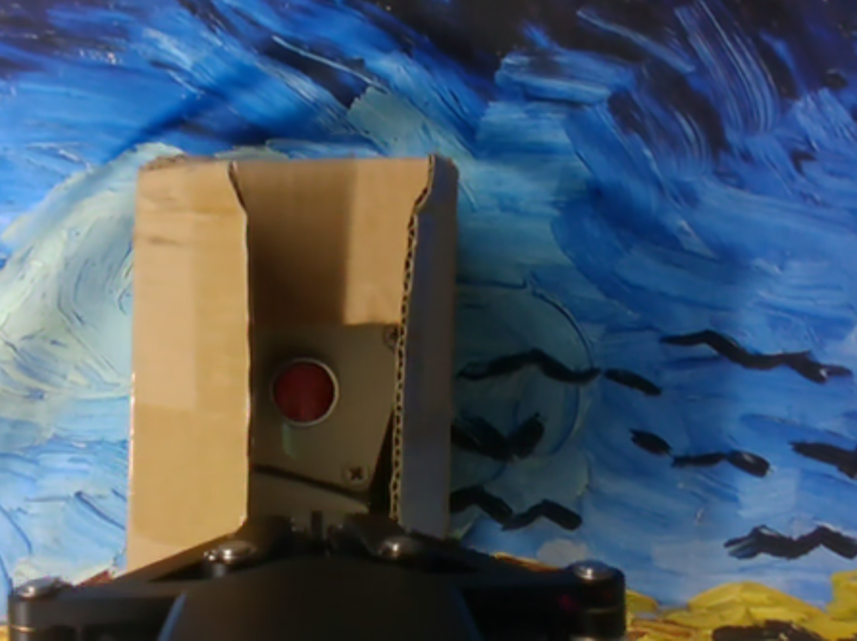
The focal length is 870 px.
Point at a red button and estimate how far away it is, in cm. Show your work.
Position in the image: (303, 384)
Opposite edges: (272, 392), (336, 392)
Size in the image = 336 - 272 = 64 px
True size ≈ 2.5 cm
Distance from the camera = focal length × true size / size in the image = 870 × 2.5 / 64 = 34.0 cm
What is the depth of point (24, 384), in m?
0.42
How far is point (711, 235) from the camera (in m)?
0.43
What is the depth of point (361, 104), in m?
0.42
